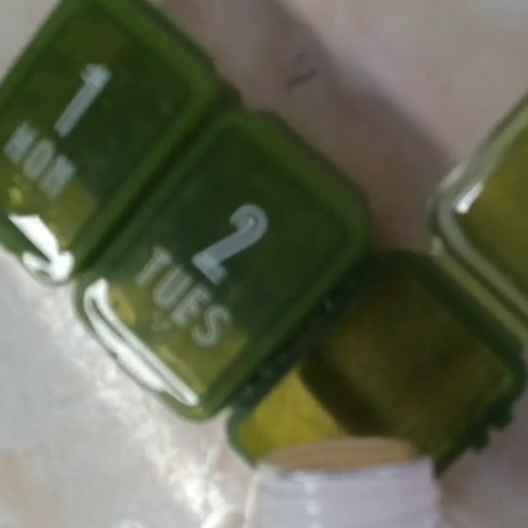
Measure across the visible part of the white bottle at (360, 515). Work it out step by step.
True span ≈ 2.3 cm
Opposite edges: (257, 515), (441, 515)
Span in the image = 441 - 257 = 184 px
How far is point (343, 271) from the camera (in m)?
0.093
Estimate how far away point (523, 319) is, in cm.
9.5
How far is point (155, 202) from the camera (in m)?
0.095
